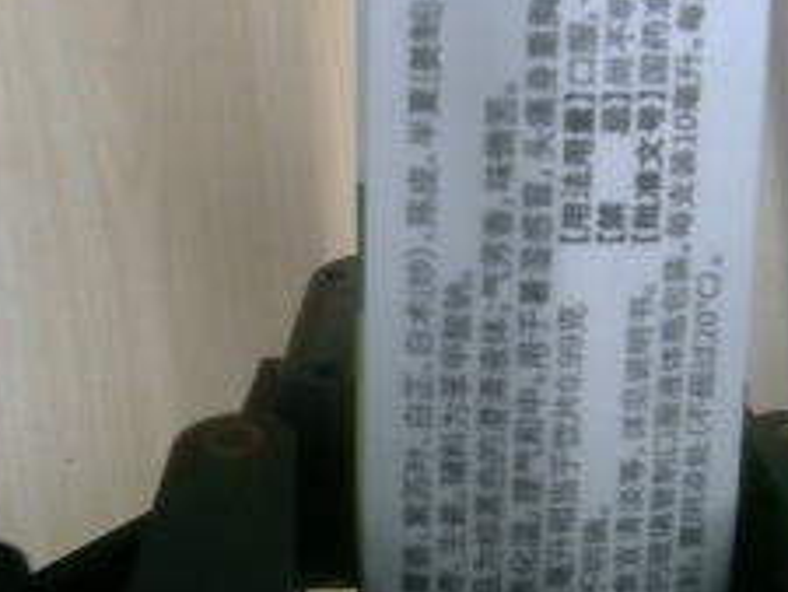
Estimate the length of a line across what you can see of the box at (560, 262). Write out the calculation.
Physical size ≈ 3.3 cm
Edge pixels: (363, 261), (755, 263)
Size in pixels = sqrt((755 - 363)^2 + (263 - 261)^2) = 392 px
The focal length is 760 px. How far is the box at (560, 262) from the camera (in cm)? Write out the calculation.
Distance = focal length * physical size / size in pixels = 760 * 3.3 / 392 = 6.4 cm
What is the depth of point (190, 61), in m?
0.269
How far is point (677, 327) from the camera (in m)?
0.064
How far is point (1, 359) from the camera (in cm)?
27.4
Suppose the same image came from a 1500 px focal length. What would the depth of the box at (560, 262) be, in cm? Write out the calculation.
Distance = focal length * physical size / size in pixels = 1500 * 3.3 / 392 = 12.6 cm
